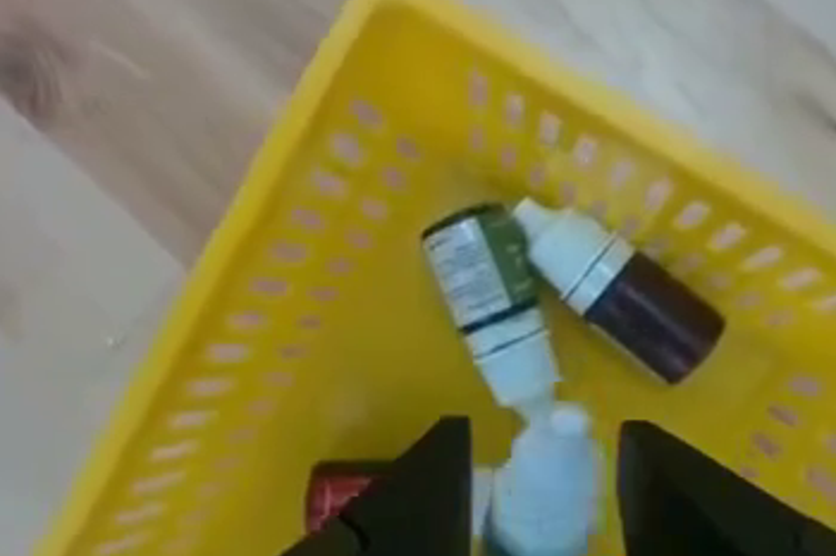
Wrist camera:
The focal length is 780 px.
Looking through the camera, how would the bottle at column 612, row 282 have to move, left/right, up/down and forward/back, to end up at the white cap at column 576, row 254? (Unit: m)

left by 0.007, up by 0.006 and forward by 0.001

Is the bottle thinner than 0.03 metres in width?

yes

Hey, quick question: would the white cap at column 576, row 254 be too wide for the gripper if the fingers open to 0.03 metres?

no

